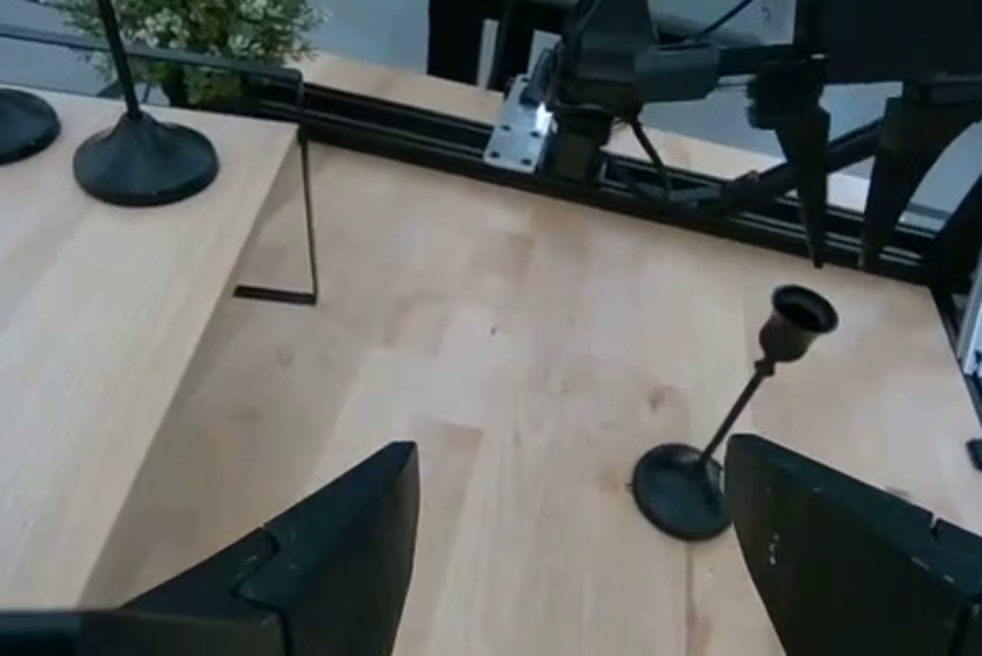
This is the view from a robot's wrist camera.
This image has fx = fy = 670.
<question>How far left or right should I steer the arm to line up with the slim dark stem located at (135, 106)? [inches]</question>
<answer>7.6 in to the left</answer>
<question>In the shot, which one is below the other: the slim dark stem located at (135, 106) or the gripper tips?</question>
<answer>the gripper tips</answer>
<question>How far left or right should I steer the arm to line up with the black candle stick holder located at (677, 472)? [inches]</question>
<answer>3.9 in to the right</answer>
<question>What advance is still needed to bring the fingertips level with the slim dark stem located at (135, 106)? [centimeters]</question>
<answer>24.9 cm</answer>
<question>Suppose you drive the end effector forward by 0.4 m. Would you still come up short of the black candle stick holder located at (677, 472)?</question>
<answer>no</answer>
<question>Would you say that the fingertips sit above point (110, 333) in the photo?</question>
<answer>no</answer>
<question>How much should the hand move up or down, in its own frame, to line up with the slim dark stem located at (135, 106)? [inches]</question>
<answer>2.1 in up</answer>
